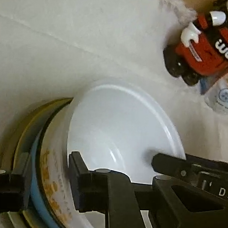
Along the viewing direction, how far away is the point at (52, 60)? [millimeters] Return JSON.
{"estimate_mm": 363}
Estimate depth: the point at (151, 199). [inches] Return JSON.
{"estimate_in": 3.8}
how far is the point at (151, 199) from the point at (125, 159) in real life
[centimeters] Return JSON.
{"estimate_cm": 16.4}
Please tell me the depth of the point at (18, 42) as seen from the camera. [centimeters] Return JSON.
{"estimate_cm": 33.6}
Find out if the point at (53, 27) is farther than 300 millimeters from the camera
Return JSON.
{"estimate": true}
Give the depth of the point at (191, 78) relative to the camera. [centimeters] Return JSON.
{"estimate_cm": 53.6}
